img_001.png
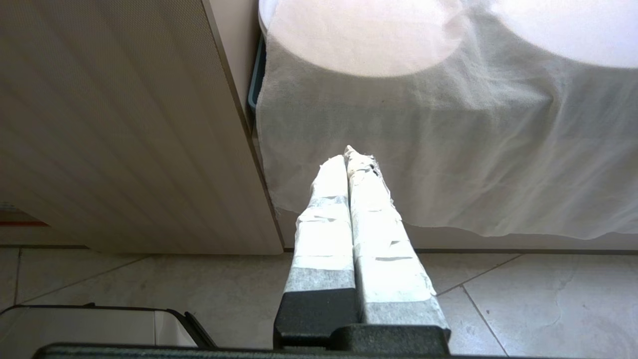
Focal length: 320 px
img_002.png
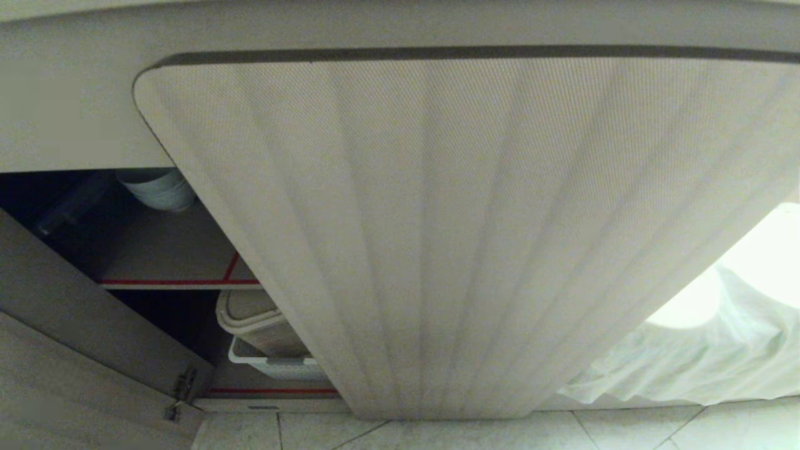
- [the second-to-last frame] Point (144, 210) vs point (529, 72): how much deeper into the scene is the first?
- around 0.168 m
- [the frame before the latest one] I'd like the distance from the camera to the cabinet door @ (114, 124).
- around 0.326 m
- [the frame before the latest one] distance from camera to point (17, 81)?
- around 0.276 m
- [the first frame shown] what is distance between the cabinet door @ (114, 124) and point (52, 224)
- around 0.369 m
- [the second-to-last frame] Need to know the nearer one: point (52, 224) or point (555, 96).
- point (555, 96)
